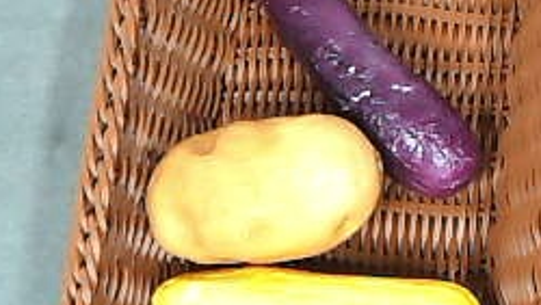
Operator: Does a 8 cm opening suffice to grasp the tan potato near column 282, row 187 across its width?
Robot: yes
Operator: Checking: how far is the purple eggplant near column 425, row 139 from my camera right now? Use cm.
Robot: around 38.5 cm
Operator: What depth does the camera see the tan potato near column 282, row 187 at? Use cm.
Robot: around 36.3 cm
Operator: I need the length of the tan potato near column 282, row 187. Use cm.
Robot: around 9.1 cm
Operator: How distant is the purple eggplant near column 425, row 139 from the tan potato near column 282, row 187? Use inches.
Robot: around 2.4 in
